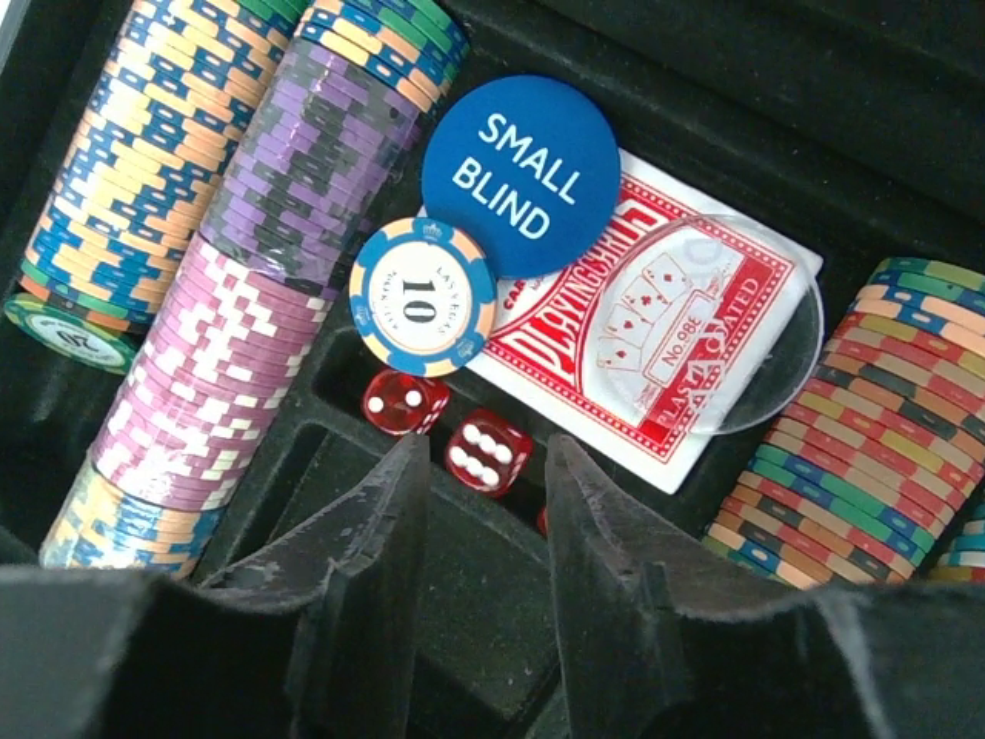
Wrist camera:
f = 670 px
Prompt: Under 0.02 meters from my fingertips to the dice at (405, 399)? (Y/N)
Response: N.

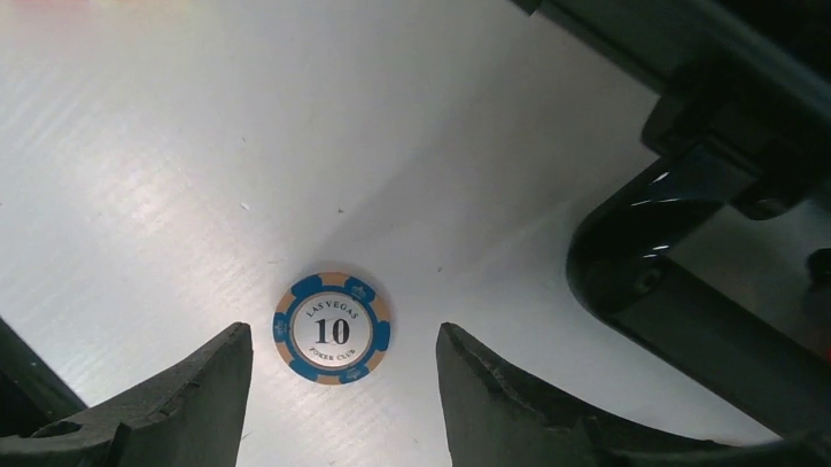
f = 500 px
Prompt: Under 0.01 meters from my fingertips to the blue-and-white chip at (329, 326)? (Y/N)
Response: N.

